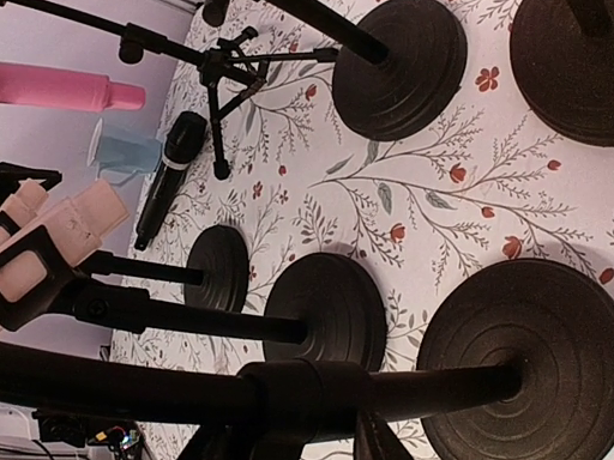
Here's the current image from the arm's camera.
With a horizontal ruler's zero at the left edge of the photo, which has the smaller reading, the hot pink microphone @ (47, 88) or the black microphone @ (185, 139)?
A) the hot pink microphone
B) the black microphone
Answer: A) the hot pink microphone
Counting the hot pink microphone @ (47, 88) and the black microphone @ (185, 139), how many lie further right in the image than the black microphone @ (185, 139): none or one?
A) none
B) one
Answer: A) none
If the black microphone @ (185, 139) and the hot pink microphone @ (47, 88) swapped places, would the black microphone @ (185, 139) end up closer to the camera than it is now?
A) yes
B) no
Answer: A) yes
Does the black microphone @ (185, 139) miss out on being the more distant of it and the hot pink microphone @ (47, 88) from the lens?
A) yes
B) no
Answer: B) no
